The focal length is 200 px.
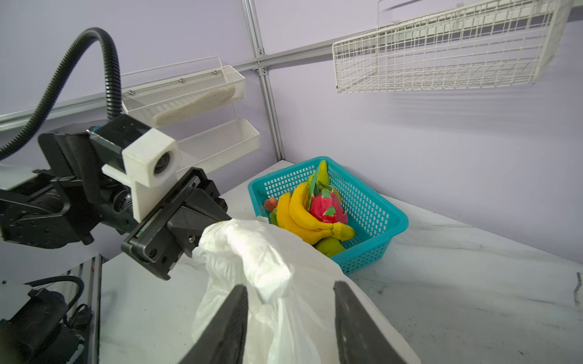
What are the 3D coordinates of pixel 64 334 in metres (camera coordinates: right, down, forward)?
(-0.394, 0.263, 0.359)

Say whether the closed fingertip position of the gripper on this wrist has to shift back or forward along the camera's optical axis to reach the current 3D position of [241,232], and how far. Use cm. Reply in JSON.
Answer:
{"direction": "forward", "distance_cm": 2.8}

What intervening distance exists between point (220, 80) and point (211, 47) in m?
0.104

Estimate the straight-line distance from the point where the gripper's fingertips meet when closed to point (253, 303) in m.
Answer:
0.040

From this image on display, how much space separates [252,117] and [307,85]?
273 millimetres

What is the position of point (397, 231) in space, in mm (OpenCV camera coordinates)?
(190, 91, 353)

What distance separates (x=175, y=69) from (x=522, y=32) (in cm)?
78.2

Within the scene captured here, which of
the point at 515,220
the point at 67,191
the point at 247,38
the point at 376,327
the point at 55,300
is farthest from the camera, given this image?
the point at 247,38

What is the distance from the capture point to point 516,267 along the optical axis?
36.6 cm

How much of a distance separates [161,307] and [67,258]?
1.343ft

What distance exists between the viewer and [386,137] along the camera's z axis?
1.792 feet

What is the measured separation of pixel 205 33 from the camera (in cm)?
66.5

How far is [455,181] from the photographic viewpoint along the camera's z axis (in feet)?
1.521

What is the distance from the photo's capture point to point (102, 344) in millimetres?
400

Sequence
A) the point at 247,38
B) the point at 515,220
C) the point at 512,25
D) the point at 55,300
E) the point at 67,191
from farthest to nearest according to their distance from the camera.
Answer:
the point at 247,38
the point at 515,220
the point at 55,300
the point at 512,25
the point at 67,191

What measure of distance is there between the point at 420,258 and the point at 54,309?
2.211 ft

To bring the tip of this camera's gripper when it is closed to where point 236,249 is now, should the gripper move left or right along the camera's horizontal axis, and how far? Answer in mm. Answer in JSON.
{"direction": "left", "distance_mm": 28}

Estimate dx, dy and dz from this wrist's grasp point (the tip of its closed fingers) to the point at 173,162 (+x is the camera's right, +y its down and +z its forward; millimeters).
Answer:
(-92, -61, 71)

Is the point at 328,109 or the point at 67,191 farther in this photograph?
the point at 328,109

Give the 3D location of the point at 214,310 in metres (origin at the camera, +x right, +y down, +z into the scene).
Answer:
(-0.067, 0.115, 0.186)

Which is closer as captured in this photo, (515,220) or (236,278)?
(236,278)

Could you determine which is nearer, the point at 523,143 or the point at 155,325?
the point at 523,143

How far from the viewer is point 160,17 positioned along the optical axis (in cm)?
58.6

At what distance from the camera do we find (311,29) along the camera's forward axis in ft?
1.905

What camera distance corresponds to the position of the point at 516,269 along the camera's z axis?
363 mm

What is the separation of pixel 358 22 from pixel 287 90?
33.9 centimetres

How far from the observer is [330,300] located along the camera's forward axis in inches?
4.25
